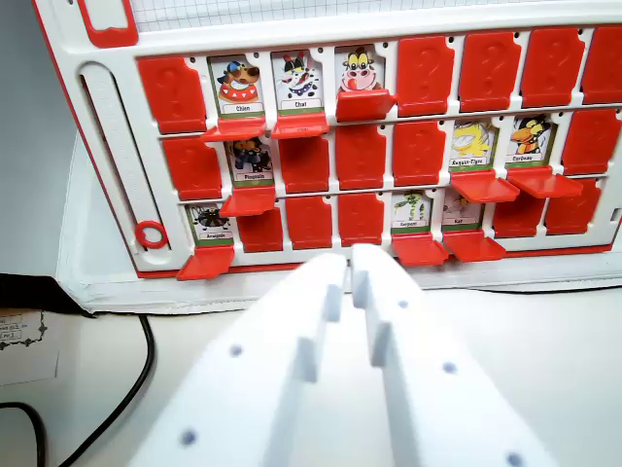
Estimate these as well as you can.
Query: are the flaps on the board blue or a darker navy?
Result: neither, they're red
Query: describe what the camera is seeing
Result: A white gripper points at a red-and-white board of flaps, some of them open to show cartoon animal cards, on a white surface.
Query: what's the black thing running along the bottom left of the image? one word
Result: cable
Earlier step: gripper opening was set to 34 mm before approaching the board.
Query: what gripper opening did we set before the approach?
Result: 34 mm
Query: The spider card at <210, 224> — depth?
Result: Approximately 220 mm
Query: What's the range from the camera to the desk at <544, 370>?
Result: Approximately 216 mm
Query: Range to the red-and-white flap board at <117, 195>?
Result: Approximately 201 mm
